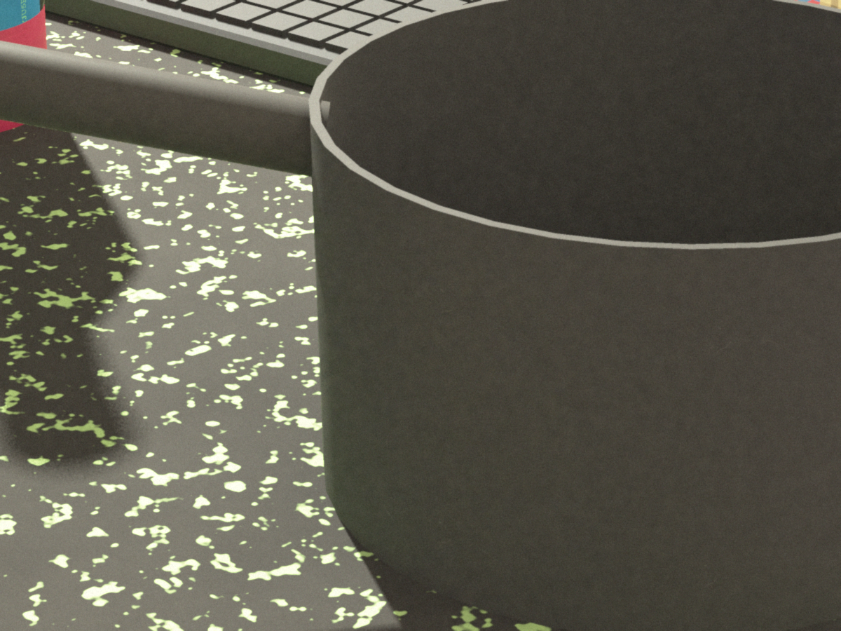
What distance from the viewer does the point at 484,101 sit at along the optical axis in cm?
89.2

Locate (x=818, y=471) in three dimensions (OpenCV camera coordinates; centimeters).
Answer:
(10.4, 4.1, 75.0)

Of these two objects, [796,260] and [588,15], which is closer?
[796,260]

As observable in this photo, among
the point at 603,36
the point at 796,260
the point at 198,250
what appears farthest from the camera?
the point at 198,250

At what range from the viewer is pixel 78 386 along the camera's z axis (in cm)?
89.9

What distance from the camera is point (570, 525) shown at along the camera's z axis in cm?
75.5

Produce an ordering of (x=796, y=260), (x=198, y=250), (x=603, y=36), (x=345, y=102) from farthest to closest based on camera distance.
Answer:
(x=198, y=250), (x=603, y=36), (x=345, y=102), (x=796, y=260)

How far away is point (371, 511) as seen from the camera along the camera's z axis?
0.800m

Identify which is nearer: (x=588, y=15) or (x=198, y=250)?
(x=588, y=15)

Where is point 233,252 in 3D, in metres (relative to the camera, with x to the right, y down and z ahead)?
(-0.065, -0.022, 0.993)

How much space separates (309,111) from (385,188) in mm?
62

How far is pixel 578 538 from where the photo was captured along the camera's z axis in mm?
756

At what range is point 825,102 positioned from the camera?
2.909ft

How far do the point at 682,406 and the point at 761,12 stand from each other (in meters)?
0.196

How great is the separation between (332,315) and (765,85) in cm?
18.0

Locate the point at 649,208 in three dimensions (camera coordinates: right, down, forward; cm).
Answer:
(7.3, -3.4, 92.1)

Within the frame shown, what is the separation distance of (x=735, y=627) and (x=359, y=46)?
0.679ft

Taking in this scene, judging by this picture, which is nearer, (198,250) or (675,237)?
(675,237)

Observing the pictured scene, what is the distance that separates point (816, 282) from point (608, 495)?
7.9 centimetres

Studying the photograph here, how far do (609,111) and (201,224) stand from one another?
0.176 metres

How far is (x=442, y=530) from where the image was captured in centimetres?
77.7

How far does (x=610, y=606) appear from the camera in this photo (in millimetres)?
763

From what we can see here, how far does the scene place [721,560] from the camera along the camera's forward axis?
2.478ft
